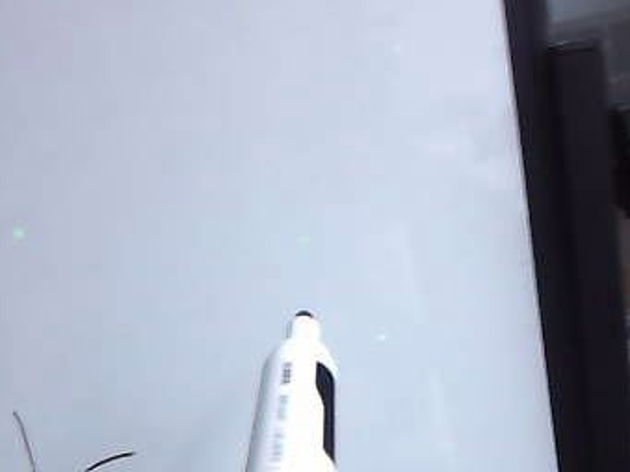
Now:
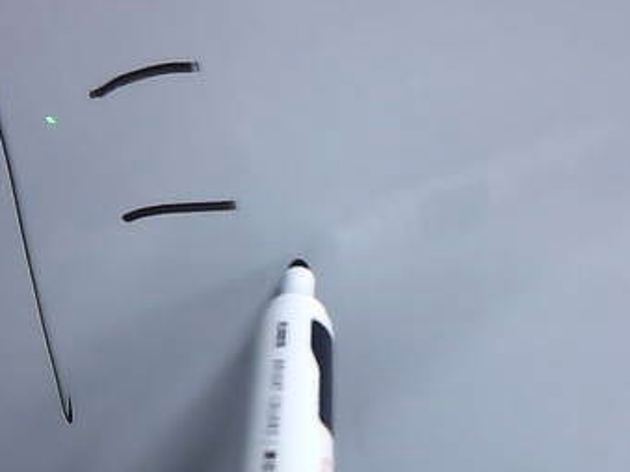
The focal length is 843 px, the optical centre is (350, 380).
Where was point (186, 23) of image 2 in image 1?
[128, 439]
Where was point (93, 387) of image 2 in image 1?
out of view
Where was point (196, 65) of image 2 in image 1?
[134, 453]
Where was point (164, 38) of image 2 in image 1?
[119, 445]
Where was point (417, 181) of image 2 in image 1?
out of view
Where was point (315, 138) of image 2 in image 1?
[185, 470]
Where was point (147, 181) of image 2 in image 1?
out of view
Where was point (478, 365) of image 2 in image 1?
out of view
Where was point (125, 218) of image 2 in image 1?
out of view
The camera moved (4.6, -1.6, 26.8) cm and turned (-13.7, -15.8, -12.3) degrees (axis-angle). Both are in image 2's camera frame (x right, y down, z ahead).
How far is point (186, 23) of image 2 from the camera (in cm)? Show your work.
Match in image 1: (128, 439)
Lens distortion: small
With the camera's turn undone = (128, 439) rotated by (13.7, 15.8, 12.3) degrees = (377, 214)
Parallax in x = 377 - 186 = 191 px
Pixels from centre = 377 - 350 = 27 px
Depth = (focal length * move right - pixels from centre * move ahead) / parallax = (843 * 4.6 - 27 * 26.8) / 191 = (3877.8 - 723.6) / 191 = 3154.2 / 191 = 16.5 cm
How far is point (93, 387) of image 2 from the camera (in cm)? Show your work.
Match in image 1: out of view, so can't triangulate
Depth by eye ~ 22.5 cm
